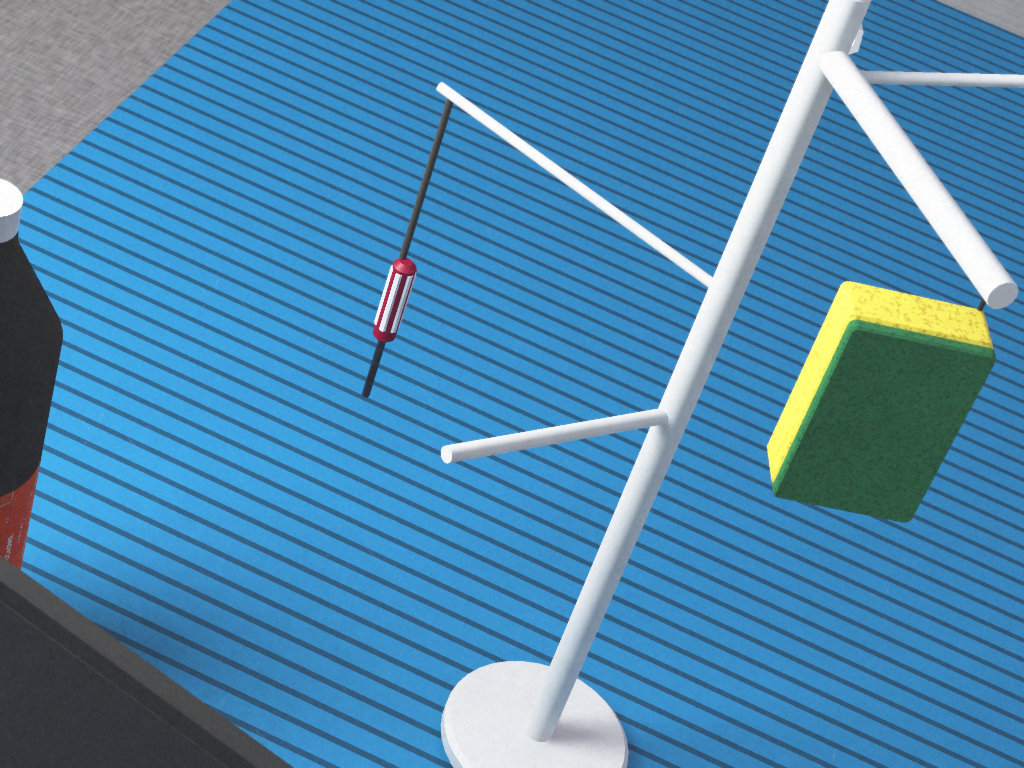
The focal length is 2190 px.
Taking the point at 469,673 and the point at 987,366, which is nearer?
the point at 987,366

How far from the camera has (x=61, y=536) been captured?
128.7cm

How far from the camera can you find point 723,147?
1.812m

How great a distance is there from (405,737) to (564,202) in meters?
0.570

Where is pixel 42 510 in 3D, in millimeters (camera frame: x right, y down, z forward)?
(-278, 75, 1298)

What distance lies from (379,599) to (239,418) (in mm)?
168

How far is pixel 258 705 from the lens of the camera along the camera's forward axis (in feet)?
4.039

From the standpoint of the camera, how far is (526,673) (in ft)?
4.218

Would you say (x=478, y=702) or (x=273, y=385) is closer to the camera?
(x=478, y=702)

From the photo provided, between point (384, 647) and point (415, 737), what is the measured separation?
0.222ft

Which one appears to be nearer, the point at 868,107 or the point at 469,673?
the point at 868,107

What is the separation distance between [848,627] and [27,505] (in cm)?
55.9

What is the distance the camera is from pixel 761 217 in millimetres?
1011

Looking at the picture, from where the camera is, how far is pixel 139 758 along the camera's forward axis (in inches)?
26.87

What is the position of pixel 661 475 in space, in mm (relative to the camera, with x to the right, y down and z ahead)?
(76, 47, 1117)

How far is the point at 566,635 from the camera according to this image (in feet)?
3.933

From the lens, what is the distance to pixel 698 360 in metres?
1.066
